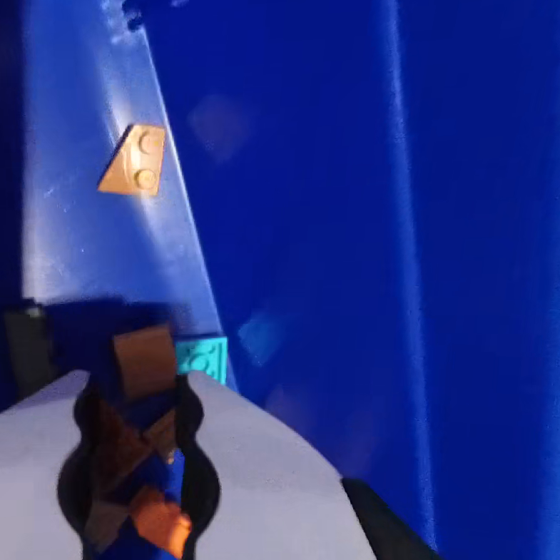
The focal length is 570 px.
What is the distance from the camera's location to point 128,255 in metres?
0.154

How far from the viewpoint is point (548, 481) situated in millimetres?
95

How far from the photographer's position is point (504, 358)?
0.094 metres

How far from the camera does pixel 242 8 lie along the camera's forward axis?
11.5cm

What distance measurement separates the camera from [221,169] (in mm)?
141

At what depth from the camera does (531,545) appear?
0.101 m

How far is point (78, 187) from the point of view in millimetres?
144

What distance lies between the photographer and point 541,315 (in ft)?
0.284

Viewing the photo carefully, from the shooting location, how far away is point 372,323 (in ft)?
0.381
